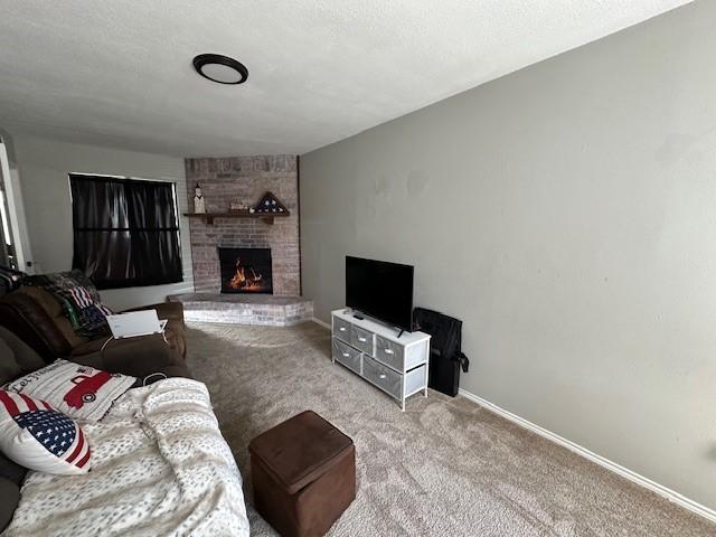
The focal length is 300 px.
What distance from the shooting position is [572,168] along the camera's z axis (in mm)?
1719

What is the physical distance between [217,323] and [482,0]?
422 centimetres

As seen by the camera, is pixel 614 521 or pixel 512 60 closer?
pixel 614 521

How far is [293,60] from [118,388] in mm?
2036

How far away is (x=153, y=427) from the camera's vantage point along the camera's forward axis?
4.02ft

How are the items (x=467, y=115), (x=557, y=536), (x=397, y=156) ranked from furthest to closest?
(x=397, y=156) → (x=467, y=115) → (x=557, y=536)

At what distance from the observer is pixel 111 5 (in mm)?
1319

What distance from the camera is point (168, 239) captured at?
14.2ft

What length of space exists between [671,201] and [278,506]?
231cm

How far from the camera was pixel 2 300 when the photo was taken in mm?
1873

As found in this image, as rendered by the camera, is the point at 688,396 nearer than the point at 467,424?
Yes

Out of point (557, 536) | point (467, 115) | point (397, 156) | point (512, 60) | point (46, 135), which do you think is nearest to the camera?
point (557, 536)

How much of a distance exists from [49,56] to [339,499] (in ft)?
9.51

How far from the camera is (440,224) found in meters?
2.43

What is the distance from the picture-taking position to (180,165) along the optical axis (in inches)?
169

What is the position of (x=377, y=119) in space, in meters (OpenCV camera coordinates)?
(0.18, -1.38, 2.73)

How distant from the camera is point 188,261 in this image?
4500mm

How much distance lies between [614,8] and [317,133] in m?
2.43

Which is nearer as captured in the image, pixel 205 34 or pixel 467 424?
pixel 205 34

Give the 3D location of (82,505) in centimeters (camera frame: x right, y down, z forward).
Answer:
(-84, 72, 90)

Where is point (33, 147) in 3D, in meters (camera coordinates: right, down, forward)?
(-3.69, -1.38, 3.35)

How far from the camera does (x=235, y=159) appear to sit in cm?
424

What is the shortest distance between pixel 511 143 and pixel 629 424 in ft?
5.85
